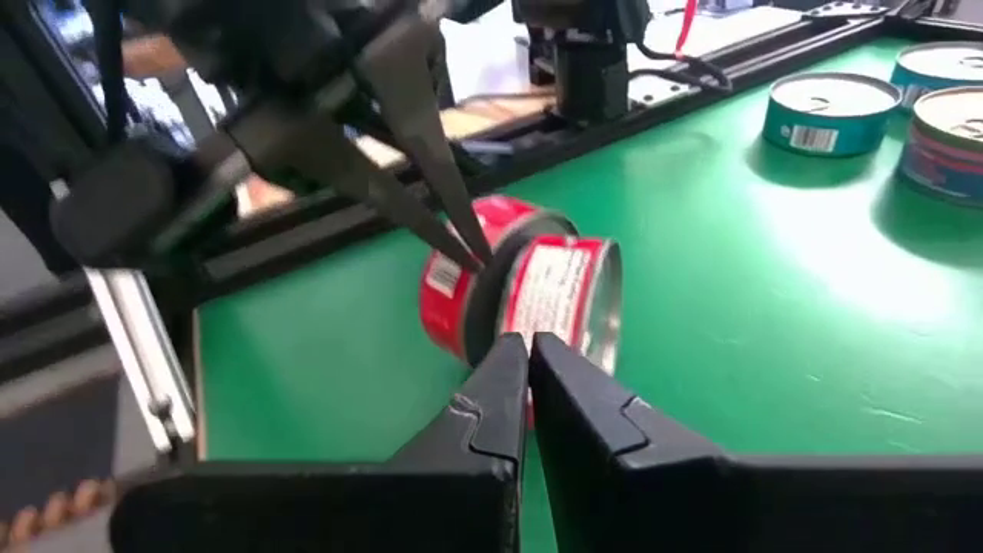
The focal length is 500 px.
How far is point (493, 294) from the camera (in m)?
0.211
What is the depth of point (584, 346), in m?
0.187
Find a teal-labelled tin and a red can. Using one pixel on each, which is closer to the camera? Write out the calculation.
Teal-labelled tin: at (831, 108), depth ≈ 36.7 cm
Red can: at (458, 292), depth ≈ 21.0 cm
Compare the depths: 21.0 < 36.7
Answer: red can
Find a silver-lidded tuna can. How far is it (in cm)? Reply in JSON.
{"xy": [940, 166], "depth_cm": 30.6}
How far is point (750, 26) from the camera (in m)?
0.581
